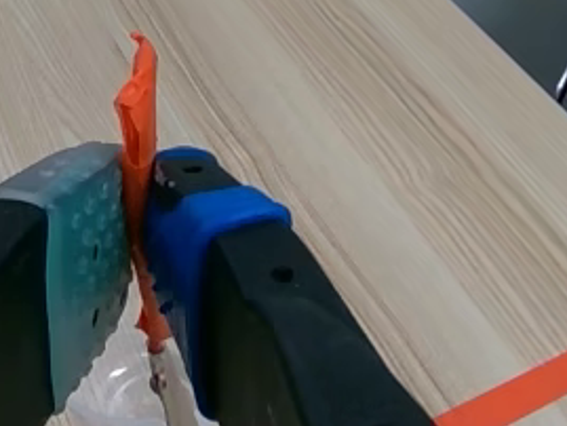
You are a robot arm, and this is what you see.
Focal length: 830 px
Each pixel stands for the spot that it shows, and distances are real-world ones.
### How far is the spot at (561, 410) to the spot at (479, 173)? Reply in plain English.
Looks like 16.6cm.

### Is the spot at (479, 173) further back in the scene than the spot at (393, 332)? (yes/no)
Yes

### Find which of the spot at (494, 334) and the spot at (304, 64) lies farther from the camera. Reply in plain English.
The spot at (304, 64), by depth.

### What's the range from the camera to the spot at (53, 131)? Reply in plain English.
The depth is 56.0cm.

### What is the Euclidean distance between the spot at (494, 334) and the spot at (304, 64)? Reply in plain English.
About 24.4cm, straight-line.

